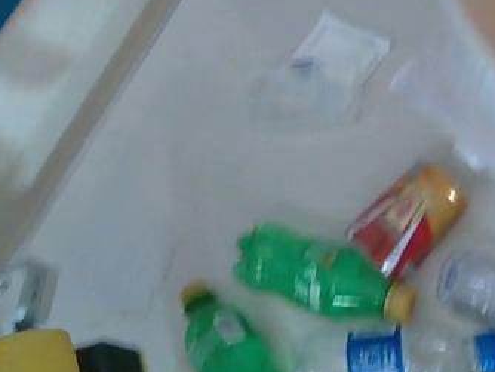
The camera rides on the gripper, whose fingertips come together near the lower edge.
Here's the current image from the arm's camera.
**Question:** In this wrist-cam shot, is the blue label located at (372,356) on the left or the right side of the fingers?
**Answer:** right

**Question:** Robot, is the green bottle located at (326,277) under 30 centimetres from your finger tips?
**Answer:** No

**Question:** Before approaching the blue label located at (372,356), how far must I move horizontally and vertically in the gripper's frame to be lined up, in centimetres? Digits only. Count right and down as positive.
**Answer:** [2.8, 25.2]

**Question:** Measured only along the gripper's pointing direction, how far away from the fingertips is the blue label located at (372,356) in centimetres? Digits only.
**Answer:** 24.4

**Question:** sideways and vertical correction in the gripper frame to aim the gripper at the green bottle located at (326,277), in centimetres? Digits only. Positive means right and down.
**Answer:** [-0.6, 22.4]

